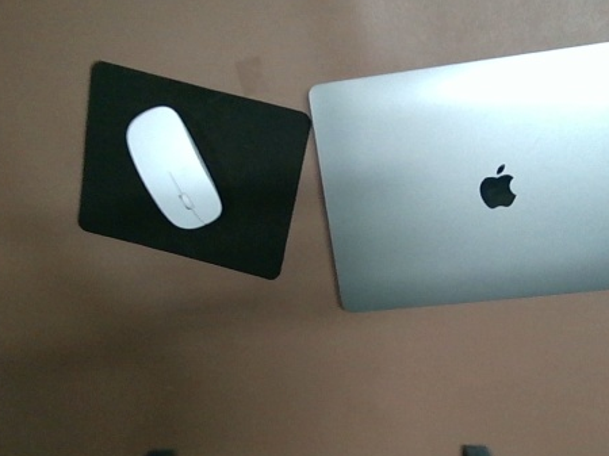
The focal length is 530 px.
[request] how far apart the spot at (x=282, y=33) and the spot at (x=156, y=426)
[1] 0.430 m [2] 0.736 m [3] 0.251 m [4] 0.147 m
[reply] 1
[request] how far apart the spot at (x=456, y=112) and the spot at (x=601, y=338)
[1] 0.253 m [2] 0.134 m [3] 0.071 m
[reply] 1
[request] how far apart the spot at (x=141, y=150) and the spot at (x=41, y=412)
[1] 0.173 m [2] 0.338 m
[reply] 2
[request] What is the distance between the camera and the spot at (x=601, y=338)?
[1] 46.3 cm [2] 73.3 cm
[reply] 1
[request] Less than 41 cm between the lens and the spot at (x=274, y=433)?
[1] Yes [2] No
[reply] 2
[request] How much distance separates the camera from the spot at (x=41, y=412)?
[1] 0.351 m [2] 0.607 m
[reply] 2
